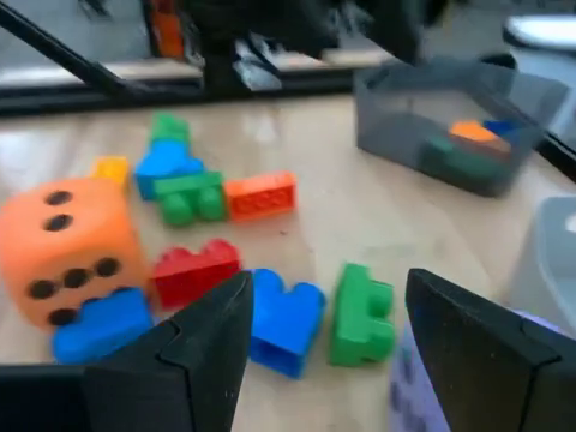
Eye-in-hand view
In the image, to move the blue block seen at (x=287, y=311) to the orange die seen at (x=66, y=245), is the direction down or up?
up
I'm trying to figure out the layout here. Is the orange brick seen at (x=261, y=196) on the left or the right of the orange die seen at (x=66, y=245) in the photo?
right
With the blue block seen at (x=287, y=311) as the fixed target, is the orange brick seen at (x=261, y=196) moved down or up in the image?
down
